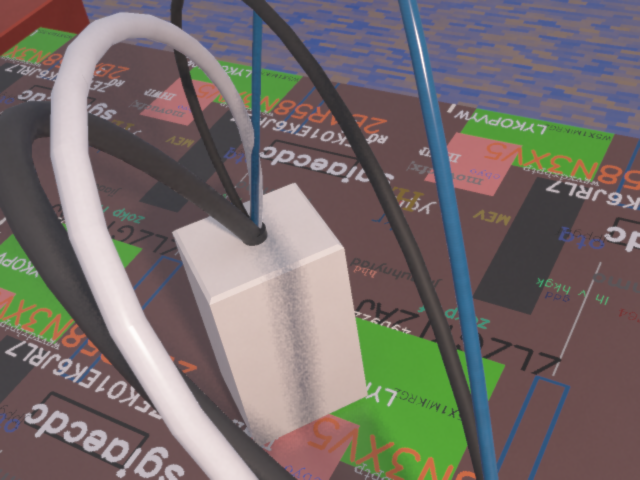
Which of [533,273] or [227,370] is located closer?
[227,370]

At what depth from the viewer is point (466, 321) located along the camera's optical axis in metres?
0.193

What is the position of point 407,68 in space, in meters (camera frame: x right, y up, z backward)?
(0.238, 0.467, -2.271)

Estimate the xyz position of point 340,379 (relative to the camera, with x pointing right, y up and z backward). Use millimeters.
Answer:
(11, -75, -449)

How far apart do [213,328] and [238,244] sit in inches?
1.75

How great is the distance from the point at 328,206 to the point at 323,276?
0.665 feet

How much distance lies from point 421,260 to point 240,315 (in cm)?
17.6

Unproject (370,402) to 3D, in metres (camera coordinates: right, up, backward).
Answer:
(0.028, -0.091, -0.467)

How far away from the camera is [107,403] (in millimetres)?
492

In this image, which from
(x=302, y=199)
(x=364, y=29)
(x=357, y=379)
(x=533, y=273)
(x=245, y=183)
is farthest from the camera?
(x=364, y=29)

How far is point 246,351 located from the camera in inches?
15.90

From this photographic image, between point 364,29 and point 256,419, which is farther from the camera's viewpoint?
point 364,29

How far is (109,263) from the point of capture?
0.130 metres

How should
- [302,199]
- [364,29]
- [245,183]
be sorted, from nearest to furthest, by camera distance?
1. [302,199]
2. [245,183]
3. [364,29]

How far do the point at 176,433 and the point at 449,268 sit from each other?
0.414 metres

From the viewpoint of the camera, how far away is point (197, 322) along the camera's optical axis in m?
0.530

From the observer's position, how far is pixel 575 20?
7.658 ft

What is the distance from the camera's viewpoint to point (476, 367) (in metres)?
0.198

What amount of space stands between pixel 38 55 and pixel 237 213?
0.531 m

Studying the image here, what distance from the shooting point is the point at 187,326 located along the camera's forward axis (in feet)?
1.733

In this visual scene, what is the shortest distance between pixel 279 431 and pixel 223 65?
0.406m

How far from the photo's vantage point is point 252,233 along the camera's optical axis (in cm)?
39.0
